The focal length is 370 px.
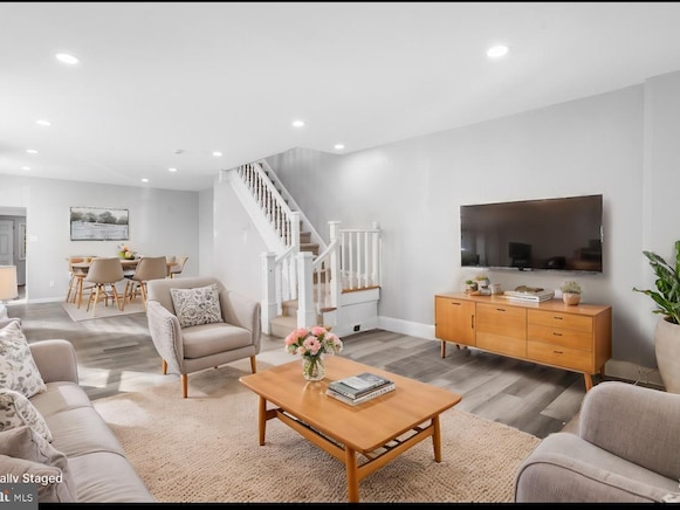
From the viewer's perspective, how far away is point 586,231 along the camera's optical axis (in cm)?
317

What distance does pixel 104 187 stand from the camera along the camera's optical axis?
7643 millimetres

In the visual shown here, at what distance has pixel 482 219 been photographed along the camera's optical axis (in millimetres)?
3817

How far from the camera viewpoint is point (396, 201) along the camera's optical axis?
471 centimetres

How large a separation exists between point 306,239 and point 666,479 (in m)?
5.29

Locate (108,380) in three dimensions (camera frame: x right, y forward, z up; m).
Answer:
(-2.02, 3.16, -1.10)

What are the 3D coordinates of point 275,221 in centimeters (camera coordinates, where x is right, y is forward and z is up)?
(-99, 566, 51)

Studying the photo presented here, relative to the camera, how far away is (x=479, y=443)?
2.20m

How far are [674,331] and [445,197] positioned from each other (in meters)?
2.32

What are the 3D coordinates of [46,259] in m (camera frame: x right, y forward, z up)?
(-5.69, 7.00, -0.08)

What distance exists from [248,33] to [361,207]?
3263 mm

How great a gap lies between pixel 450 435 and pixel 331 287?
240 cm

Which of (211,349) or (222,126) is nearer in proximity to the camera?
(211,349)

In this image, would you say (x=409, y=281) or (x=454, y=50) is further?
(x=409, y=281)

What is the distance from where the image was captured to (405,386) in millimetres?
2113

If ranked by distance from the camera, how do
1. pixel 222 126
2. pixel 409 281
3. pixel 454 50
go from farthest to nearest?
pixel 409 281, pixel 222 126, pixel 454 50

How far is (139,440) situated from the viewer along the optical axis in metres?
2.21

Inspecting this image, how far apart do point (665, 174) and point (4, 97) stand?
5.22m

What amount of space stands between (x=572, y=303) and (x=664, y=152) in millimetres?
1303

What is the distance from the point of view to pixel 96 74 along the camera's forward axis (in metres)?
2.54

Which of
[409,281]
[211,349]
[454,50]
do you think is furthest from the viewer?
[409,281]

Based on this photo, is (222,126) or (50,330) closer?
(222,126)

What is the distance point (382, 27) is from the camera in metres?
2.02
